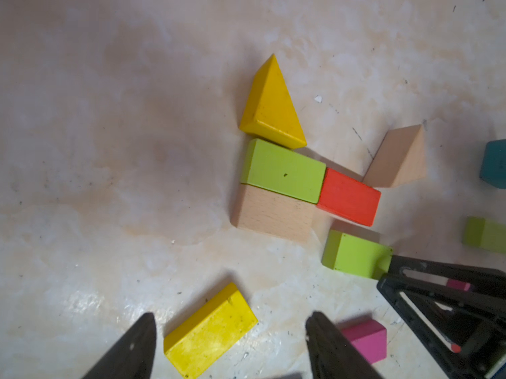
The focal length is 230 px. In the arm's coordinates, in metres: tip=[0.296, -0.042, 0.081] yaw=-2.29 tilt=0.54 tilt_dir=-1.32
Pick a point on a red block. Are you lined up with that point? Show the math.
Red block: pixel (349, 199)
Going straight down, the gripper lands at: (199, 269)
Offset right in the image ≈ 0.116 m
Offset up in the image ≈ 0.046 m
Image right, in the arm's axes = (cos(yaw), sin(yaw)) = (cos(-2.29), sin(-2.29)) = (-0.659, -0.752)
Image up, in the arm's axes = (-sin(yaw), cos(yaw)) = (0.752, -0.659)
Move = offset right × image right + offset up × image up = 0.116 × (-0.659, -0.752) + 0.046 × (0.752, -0.659) = (-0.042, -0.118) m
Goal = tip + move = (0.296, -0.042) + (-0.042, -0.118) = (0.254, -0.160) m
Length of the move = √((-0.042)² + (-0.118)²) = 0.125 m
Lined up (within 0.02 m)? 0.125 ≥ 0.02, so no
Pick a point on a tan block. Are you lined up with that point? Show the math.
Tan block: pixel (275, 214)
Going straight down, the gripper lands at: (199, 269)
Offset right in the image ≈ 0.051 m
Offset up in the image ≈ 0.037 m
Image right, in the arm's axes = (cos(yaw), sin(yaw)) = (cos(-2.29), sin(-2.29)) = (-0.659, -0.752)
Image up, in the arm's axes = (-sin(yaw), cos(yaw)) = (0.752, -0.659)
Move = offset right × image right + offset up × image up = 0.051 × (-0.659, -0.752) + 0.037 × (0.752, -0.659) = (-0.006, -0.063) m
Goal = tip + move = (0.296, -0.042) + (-0.006, -0.063) = (0.290, -0.105) m
Length of the move = √((-0.006)² + (-0.063)²) = 0.063 m
Lined up (within 0.02 m)? 0.063 ≥ 0.02, so no
